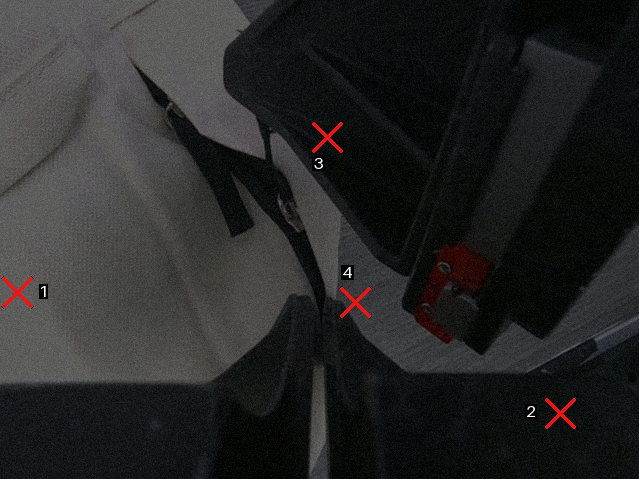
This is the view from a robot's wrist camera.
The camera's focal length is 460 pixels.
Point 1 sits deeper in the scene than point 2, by 0.11 m.
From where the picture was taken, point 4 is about 0.22 m away.
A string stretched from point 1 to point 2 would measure 0.15 m.
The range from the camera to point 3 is 0.11 m.
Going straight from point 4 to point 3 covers 0.13 m.
